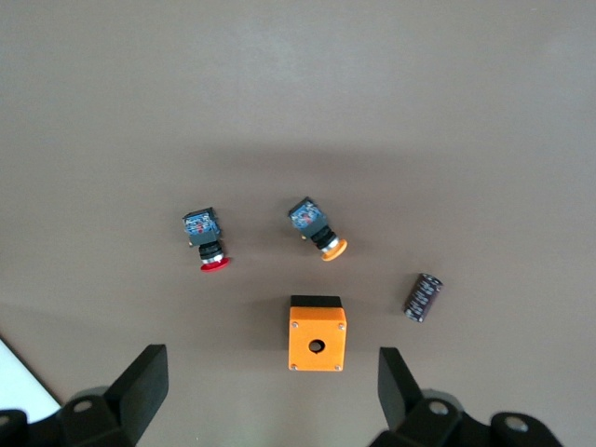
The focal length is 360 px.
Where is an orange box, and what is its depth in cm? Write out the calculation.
Pixel: (318, 317)
Opposite edges: (316, 370), (319, 296)
Size in the image = √((319 − 316)² + (370 − 296)²) = 74 px
Actual size ≈ 9.6 cm
Depth = focal length × actual size ÷ size in the image = 360 × 9.6 ÷ 74 = 46.7 cm
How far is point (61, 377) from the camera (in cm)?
55.1
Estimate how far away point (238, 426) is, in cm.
58.6
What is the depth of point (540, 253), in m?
0.491
